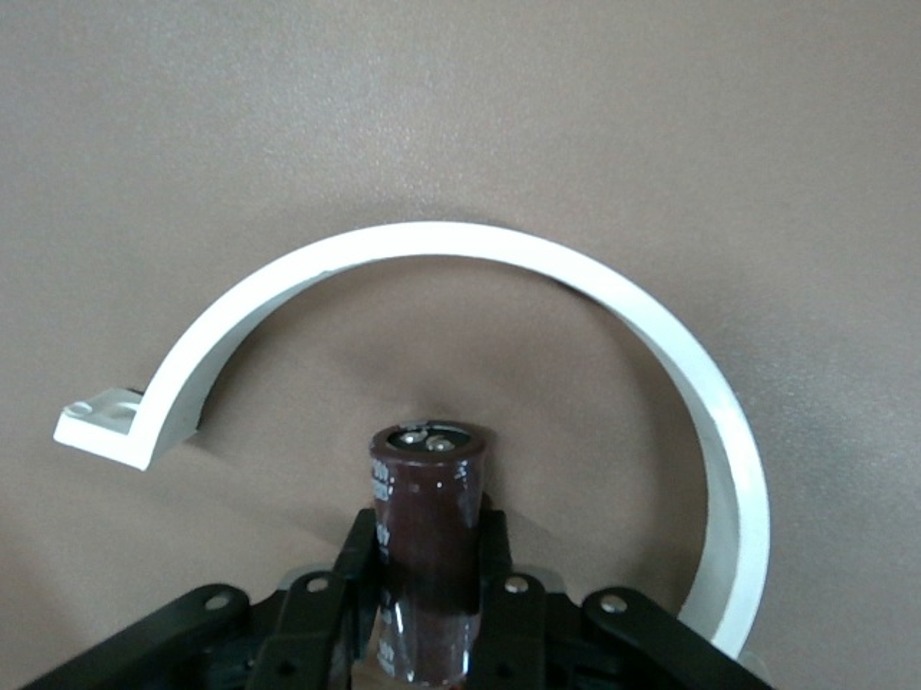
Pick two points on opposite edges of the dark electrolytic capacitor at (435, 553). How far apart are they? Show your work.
Physical size ≈ 2.4 cm
Opposite edges: (380, 553), (477, 553)
Size in the image = 477 - 380 = 97 px
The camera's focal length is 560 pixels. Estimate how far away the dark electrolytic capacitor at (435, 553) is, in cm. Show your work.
Depth = focal length × physical size / size in the image = 560 × 2.4 / 97 = 13.9 cm
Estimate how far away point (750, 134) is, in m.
0.139
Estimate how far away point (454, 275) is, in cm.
15.0
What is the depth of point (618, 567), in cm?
16.2
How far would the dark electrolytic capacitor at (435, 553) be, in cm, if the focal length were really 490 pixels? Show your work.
Depth = focal length × physical size / size in the image = 490 × 2.4 / 97 = 12.1 cm
